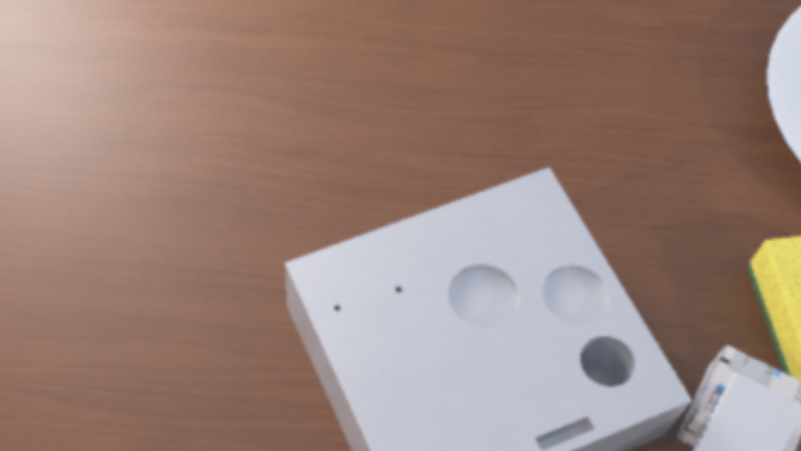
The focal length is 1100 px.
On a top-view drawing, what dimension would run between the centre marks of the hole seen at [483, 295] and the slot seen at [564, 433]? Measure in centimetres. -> 10 cm
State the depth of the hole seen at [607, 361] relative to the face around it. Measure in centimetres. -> 4 cm
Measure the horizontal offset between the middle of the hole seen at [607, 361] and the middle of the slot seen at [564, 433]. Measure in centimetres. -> 6 cm
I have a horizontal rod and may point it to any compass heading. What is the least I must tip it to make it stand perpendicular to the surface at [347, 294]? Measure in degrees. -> 89°
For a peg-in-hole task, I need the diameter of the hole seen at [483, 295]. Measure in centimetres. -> 5 cm
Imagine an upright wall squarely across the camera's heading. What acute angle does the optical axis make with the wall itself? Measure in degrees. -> 31°
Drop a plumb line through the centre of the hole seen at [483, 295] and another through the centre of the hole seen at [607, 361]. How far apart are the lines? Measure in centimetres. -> 9 cm
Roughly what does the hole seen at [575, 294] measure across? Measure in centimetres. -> 4 cm
